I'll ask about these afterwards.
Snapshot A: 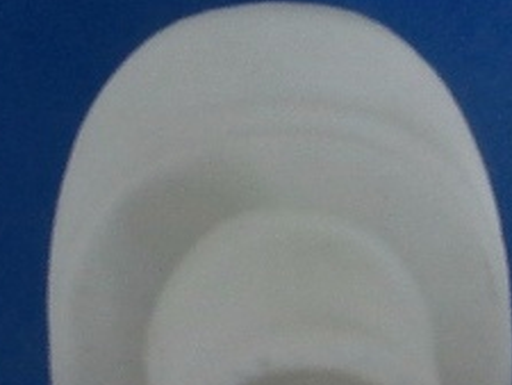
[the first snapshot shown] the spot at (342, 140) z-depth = 0.13 m
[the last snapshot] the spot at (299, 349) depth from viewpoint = 0.12 m
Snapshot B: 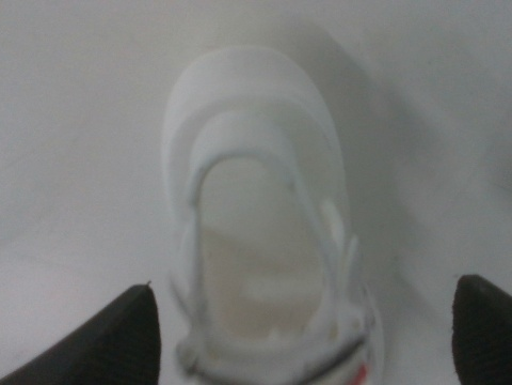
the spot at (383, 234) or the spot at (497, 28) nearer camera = the spot at (497, 28)
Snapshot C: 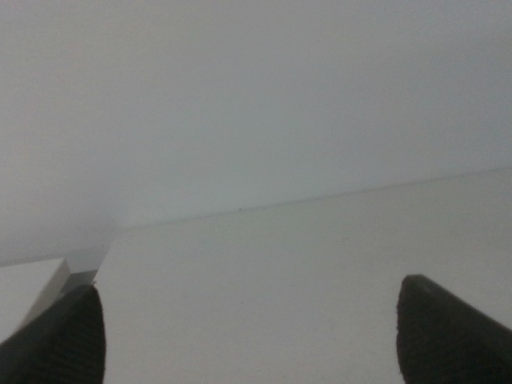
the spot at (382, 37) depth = 0.57 m
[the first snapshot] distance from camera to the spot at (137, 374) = 0.13 m
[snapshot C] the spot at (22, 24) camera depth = 0.56 m
